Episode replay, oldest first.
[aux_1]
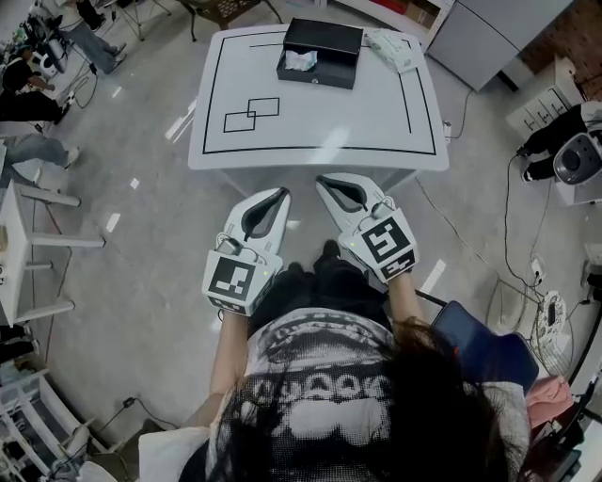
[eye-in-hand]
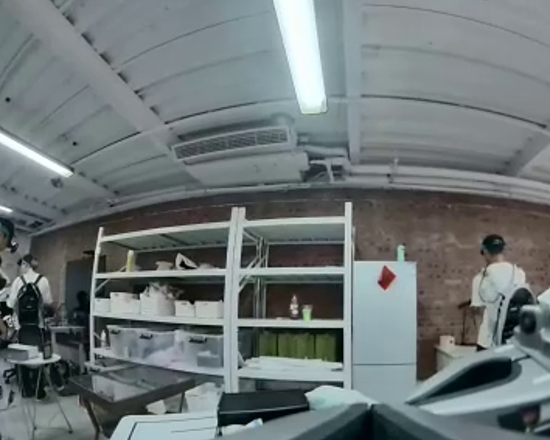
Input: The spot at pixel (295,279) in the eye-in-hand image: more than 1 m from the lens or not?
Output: Yes
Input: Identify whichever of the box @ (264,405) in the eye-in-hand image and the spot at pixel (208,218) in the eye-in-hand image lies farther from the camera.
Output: spot at pixel (208,218) in the eye-in-hand image
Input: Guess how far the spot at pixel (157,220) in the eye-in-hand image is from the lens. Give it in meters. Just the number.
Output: 3.72
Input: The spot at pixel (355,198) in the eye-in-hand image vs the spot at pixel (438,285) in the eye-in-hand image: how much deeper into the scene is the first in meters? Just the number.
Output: 0.72
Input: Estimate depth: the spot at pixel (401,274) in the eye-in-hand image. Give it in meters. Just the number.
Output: 1.70
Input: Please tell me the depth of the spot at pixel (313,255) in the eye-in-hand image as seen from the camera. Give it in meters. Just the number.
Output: 2.64
